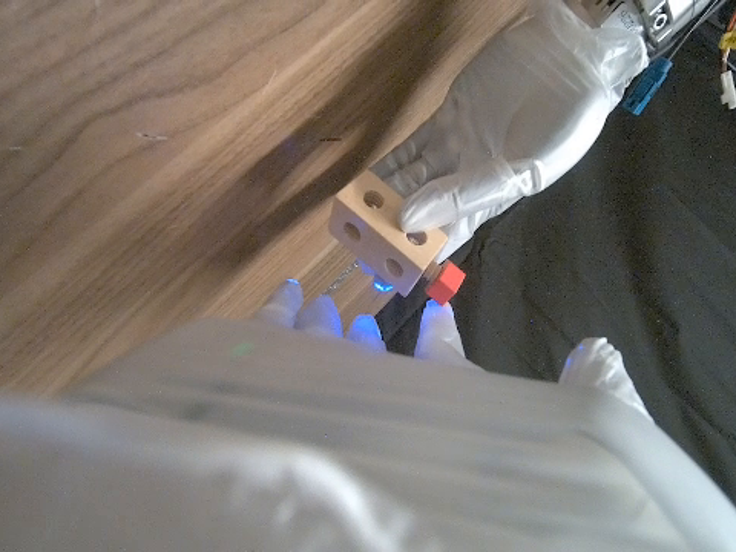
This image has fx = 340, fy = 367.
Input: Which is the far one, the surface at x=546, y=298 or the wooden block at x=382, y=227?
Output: It's the surface at x=546, y=298.
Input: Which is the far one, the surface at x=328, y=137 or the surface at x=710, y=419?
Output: It's the surface at x=710, y=419.
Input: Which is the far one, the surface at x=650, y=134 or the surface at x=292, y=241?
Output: It's the surface at x=650, y=134.
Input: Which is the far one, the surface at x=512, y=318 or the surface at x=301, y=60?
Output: It's the surface at x=512, y=318.
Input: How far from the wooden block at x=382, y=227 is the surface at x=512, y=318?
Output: My estimate is 55.4 cm.
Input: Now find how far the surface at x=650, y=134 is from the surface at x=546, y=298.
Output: Roughly 45.0 cm in a straight line.
